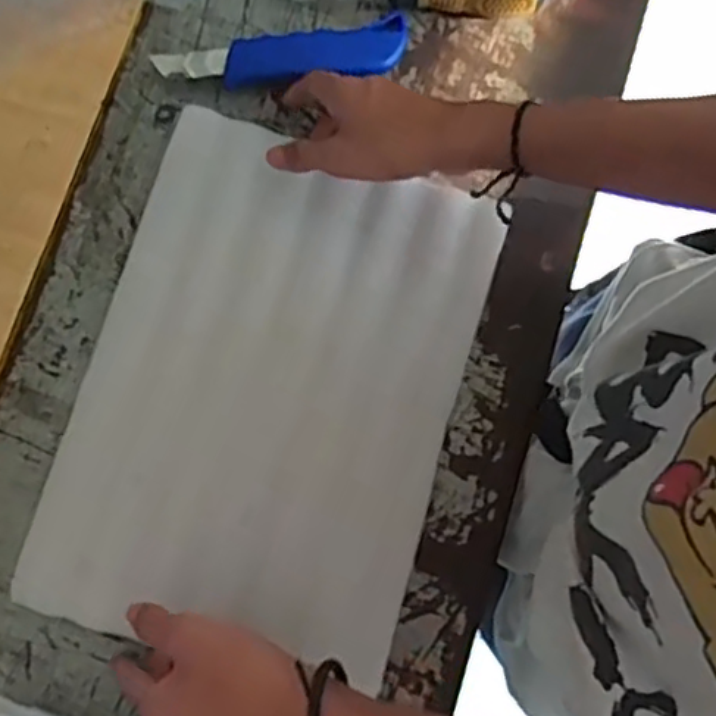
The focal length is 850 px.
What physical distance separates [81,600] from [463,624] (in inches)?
9.42

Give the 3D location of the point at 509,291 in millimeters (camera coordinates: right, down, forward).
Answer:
(103, -45, 584)

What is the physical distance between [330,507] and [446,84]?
0.307 meters

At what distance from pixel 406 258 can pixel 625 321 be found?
189mm

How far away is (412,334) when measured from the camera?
1.894 feet

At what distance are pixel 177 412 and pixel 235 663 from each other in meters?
0.183

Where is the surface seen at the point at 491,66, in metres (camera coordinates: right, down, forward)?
(0.094, -0.206, 0.601)

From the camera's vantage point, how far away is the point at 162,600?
529mm

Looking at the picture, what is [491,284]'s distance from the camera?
0.578 meters

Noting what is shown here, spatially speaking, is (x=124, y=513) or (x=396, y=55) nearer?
(x=124, y=513)

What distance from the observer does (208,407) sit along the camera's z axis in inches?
22.44

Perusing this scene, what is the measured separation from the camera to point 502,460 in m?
0.568

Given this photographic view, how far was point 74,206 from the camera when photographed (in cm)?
57.4

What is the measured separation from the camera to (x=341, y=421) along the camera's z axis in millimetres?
577

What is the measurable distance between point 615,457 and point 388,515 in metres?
0.224

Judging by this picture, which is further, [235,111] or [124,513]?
[235,111]

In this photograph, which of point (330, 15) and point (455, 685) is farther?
point (330, 15)

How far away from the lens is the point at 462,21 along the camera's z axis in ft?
1.989

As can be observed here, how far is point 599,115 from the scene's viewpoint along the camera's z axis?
443 millimetres

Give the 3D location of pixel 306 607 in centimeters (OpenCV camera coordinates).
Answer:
(-3.3, 15.9, 54.8)

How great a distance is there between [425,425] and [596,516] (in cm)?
21.8
